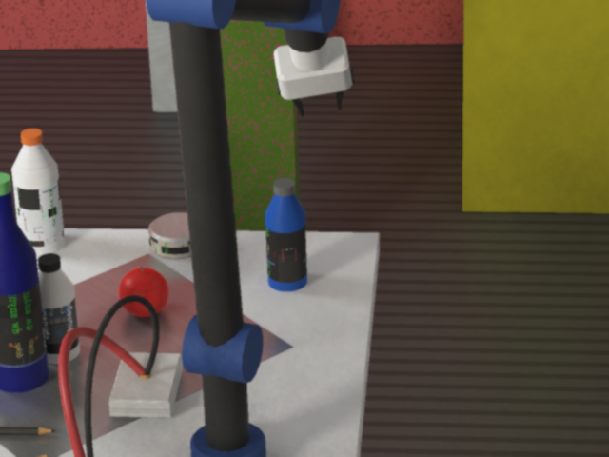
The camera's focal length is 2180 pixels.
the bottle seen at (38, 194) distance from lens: 3.1 metres
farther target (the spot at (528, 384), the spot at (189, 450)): The spot at (528, 384)
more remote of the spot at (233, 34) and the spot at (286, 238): The spot at (233, 34)
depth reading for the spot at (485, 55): 4.5 metres
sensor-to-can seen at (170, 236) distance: 3.2 metres
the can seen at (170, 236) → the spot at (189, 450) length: 0.5 metres
